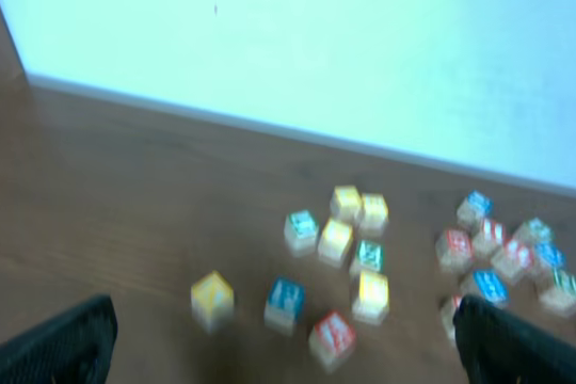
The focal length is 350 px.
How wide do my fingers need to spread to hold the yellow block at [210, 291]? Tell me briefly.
I'd put it at 1.3 inches.
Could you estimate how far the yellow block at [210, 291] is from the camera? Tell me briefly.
Roughly 12.9 inches from the viewpoint.
